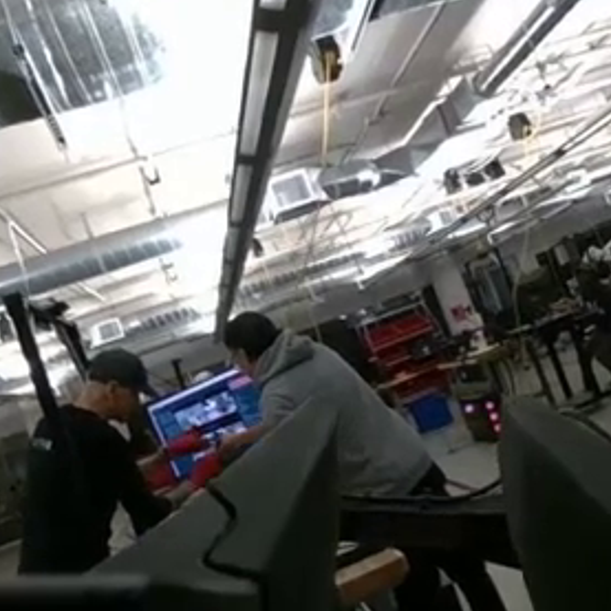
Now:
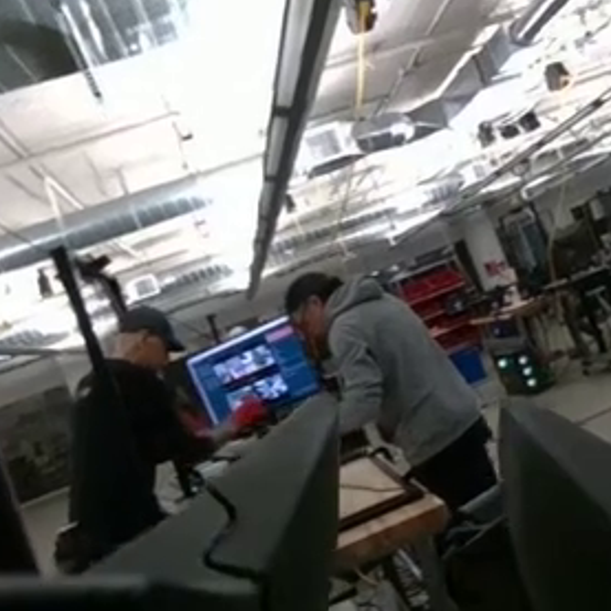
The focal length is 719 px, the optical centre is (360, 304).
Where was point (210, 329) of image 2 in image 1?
[175, 375]
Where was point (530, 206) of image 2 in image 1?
[495, 251]
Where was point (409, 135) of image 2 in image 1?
[375, 182]
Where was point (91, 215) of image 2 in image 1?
[54, 258]
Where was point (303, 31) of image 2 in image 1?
[266, 81]
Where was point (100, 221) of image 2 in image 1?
[63, 265]
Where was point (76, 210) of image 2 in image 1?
[38, 254]
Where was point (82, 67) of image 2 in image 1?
[45, 113]
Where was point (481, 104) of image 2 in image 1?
[447, 152]
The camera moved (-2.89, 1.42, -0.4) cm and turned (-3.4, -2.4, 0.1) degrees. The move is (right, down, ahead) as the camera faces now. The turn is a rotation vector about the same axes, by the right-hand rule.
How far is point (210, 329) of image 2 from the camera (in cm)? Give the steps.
In image 1: (175, 375)
Lens distortion: small
With the camera's turn undone = (175, 375) rotated by (3.4, 2.4, -0.1) degrees = (208, 332)
Parallax in y = 332 − 329 = 3 px, too small to triangulate
Estimated depth ≈ 569.8 cm
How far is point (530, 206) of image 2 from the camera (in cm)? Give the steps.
In image 1: (495, 251)
Lens distortion: small
With the camera's turn undone = (495, 251) rotated by (3.4, 2.4, -0.1) degrees = (527, 207)
Parallax in x = 527 − 530 = -3 px, too small to triangulate
Estimated depth ≈ 594.3 cm
